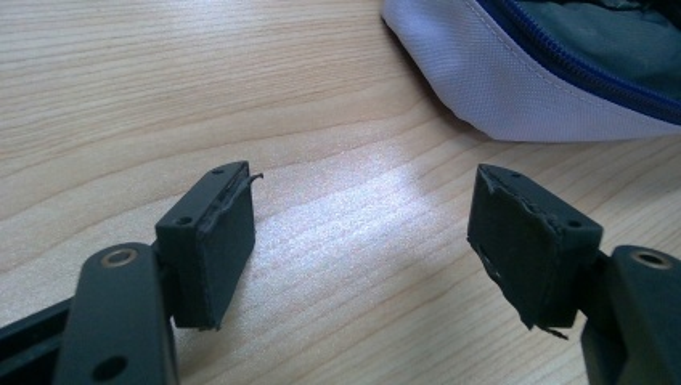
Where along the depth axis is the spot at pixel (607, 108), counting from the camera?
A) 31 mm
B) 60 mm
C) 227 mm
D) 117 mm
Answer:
D
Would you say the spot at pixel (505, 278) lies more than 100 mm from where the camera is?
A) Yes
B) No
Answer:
B
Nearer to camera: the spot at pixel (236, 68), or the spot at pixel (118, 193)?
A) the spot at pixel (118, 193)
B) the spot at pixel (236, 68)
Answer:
A
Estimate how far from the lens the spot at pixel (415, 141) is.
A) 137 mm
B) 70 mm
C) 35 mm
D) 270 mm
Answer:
A
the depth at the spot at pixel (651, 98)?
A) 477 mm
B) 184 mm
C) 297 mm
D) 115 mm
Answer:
D
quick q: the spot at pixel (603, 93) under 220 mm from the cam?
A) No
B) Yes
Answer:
B
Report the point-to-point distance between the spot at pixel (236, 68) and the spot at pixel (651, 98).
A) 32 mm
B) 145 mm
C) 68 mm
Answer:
B
